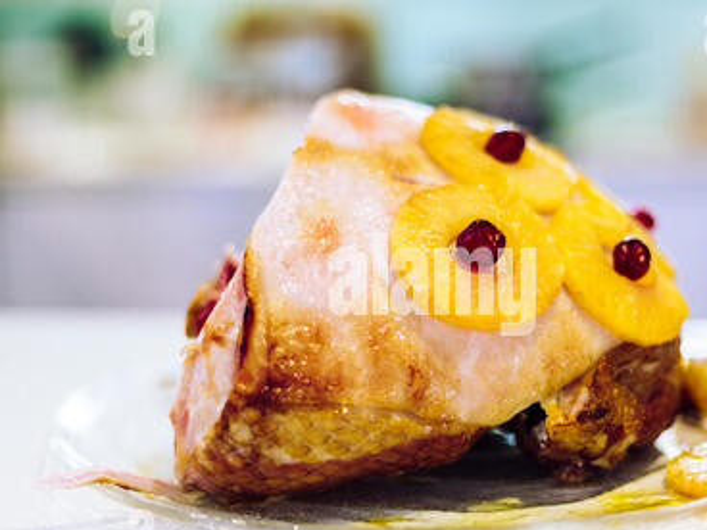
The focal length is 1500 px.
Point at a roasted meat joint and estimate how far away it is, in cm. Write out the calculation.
Pixel: (423, 310)
Edges: (95, 477), (671, 269)
Size in pixels = sqrt((671 - 95)**2 + (477 - 269)**2) = 612 px
True size ~ 27.3 cm
Distance from the camera = focal length * true size / size in pixels = 1500 * 27.3 / 612 = 66.9 cm
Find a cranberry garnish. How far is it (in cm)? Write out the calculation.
Pixel: (479, 242)
Edges: (465, 267), (492, 223)
Size in pixels = sqrt((492 - 465)**2 + (267 - 223)**2) = 52 px
True size ~ 2.3 cm
Distance from the camera = focal length * true size / size in pixels = 1500 * 2.3 / 52 = 66.3 cm
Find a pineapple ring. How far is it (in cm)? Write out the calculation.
Pixel: (456, 281)
Edges: (394, 223), (556, 294)
Size in pixels = sqrt((556 - 394)**2 + (294 - 223)**2) = 177 px
True size ~ 7.8 cm
Distance from the camera = focal length * true size / size in pixels = 1500 * 7.8 / 177 = 66.1 cm
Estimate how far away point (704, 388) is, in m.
0.774
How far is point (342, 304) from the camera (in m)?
0.653
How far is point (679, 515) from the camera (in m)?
0.617
